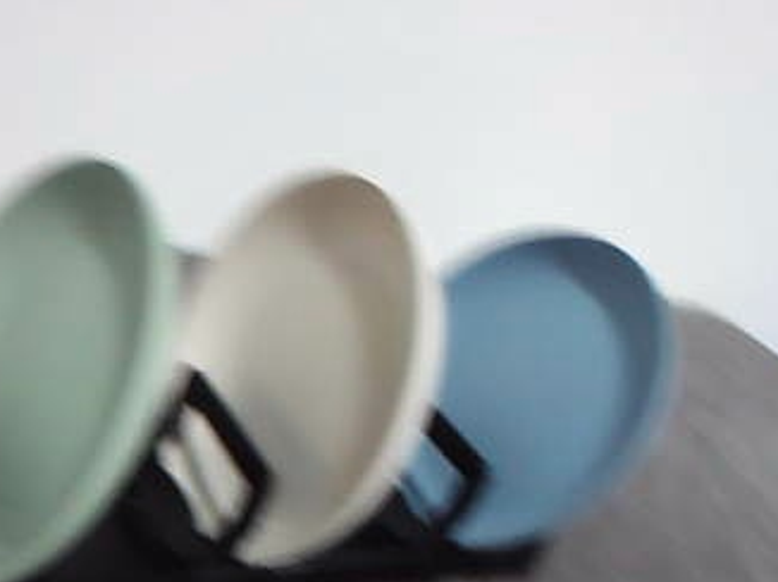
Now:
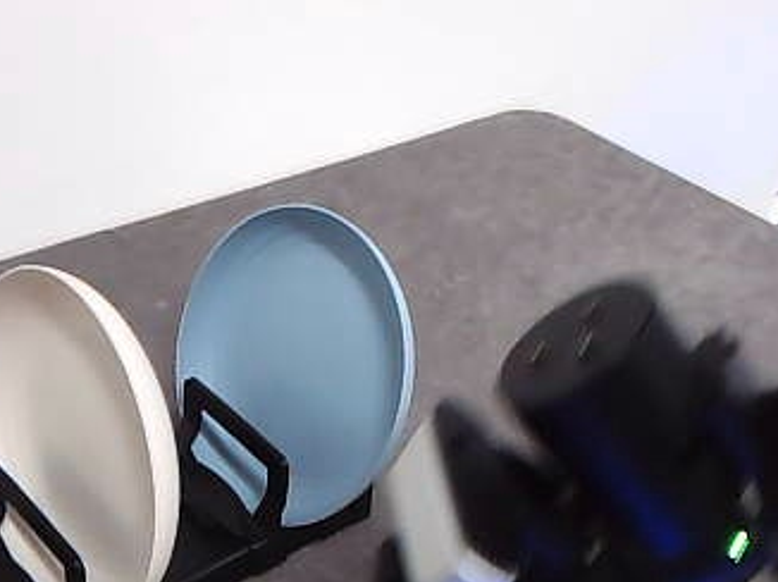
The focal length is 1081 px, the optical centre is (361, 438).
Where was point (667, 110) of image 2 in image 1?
out of view
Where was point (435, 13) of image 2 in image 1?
[658, 178]
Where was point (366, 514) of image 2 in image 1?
[525, 569]
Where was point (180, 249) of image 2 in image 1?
hidden
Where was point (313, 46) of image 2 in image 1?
[545, 162]
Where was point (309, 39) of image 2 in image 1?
[544, 154]
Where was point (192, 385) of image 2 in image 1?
hidden
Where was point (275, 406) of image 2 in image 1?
[474, 427]
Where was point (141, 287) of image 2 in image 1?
hidden
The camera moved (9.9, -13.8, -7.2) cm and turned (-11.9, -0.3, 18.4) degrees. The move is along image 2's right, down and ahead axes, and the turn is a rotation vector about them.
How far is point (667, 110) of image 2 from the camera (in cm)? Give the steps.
Match in image 1: out of view, so can't triangulate
Depth ≈ 146.2 cm
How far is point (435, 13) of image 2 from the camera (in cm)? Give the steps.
Match in image 1: (658, 178)
Lens distortion: small
With the camera's turn undone = (658, 178) rotated by (11.9, 0.3, -18.4) degrees = (546, -165)
Disparity in y = -165 - 13 = -178 px
Pixels from centre = -165 - 438 = -603 px
Depth = (focal length × move down - pixels from centre × move ahead) / disparity = (1081 × (-13.8) - (-603) × (-7.2)) / (-178) = (-14917.8 - 4341.6) / (-178) = -19259.4 / (-178) = 108.2 cm
